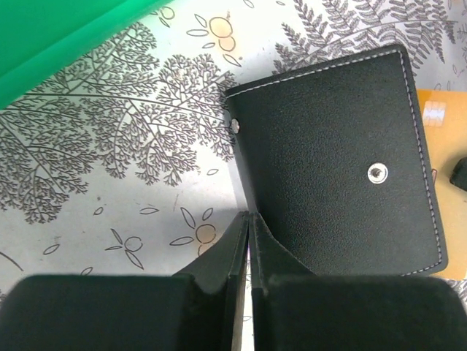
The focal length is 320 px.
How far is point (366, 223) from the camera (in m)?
0.137
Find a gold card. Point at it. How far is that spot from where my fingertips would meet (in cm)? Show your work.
Where the fingertips would meet: at (249, 218), depth ≈ 14.9 cm
Gold card: at (462, 115), depth ≈ 13.3 cm
Ahead = object depth - fingertip depth = 13.3 - 14.9 = -1.6 cm
Right of the fingertips ≈ 9.2 cm
Down from the fingertips ≈ -4.6 cm
Straight-line distance = √(ahead² + right² + down²) = √((-1.6)² + 9.2² + (-4.6)²) = 10.4 cm
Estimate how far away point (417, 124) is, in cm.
13.1
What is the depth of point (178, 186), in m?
0.139
